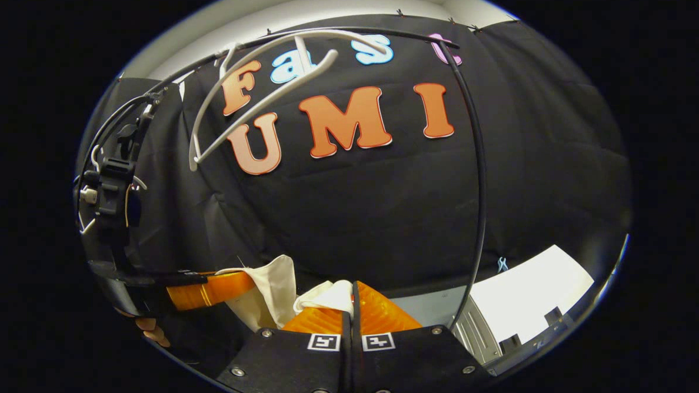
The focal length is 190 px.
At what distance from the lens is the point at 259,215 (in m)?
0.913

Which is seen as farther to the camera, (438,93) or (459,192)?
(459,192)

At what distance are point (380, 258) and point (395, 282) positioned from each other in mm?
257

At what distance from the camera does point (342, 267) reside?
3.352 feet

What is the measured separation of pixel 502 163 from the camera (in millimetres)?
770

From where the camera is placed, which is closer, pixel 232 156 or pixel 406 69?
pixel 406 69

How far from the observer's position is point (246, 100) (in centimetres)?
73.6

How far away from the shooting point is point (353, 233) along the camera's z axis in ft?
3.066

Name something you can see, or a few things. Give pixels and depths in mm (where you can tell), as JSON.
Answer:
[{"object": "cloth", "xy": [274, 283]}, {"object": "black rail", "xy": [481, 176], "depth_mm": 306}, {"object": "white panel", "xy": [529, 288]}]

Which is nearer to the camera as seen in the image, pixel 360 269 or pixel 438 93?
pixel 438 93

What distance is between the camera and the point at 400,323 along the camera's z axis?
0.077m

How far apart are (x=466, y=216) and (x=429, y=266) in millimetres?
406

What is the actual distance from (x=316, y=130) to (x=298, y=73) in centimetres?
36.6

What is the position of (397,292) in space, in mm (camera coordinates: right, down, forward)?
(324, 732, 1086)

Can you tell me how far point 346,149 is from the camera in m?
0.808

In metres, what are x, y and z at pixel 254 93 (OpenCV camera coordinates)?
(-0.466, -0.579, 0.711)

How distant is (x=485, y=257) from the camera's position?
96.5 cm

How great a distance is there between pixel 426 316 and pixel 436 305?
0.383 ft
